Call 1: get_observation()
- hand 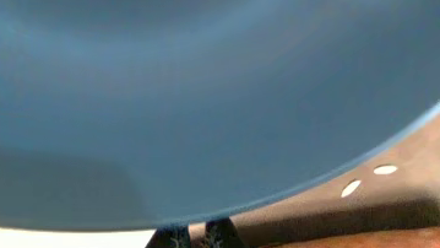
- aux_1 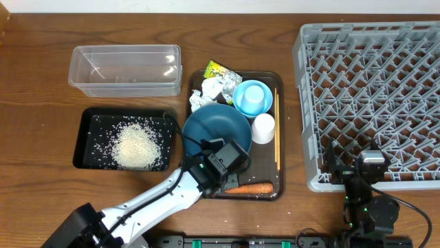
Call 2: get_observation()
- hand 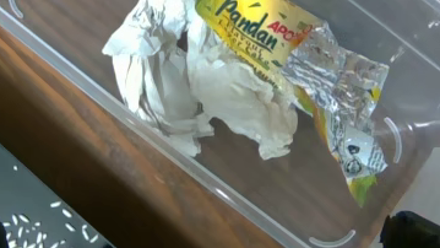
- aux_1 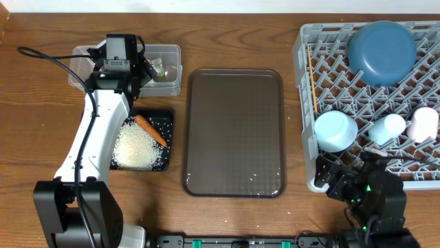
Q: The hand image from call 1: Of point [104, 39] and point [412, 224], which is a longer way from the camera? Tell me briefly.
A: Point [412, 224] is the farther one.
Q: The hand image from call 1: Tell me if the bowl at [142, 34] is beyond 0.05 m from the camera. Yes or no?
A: yes
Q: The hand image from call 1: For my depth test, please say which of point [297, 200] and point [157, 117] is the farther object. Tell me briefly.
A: point [297, 200]
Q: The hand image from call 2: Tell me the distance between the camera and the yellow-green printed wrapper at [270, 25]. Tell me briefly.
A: Roughly 0.240 m.
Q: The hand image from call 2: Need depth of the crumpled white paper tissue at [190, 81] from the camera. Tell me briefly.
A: 0.236 m or so.
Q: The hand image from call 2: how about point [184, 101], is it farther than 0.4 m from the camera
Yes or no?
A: no
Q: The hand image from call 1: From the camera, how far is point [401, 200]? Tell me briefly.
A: About 0.162 m.
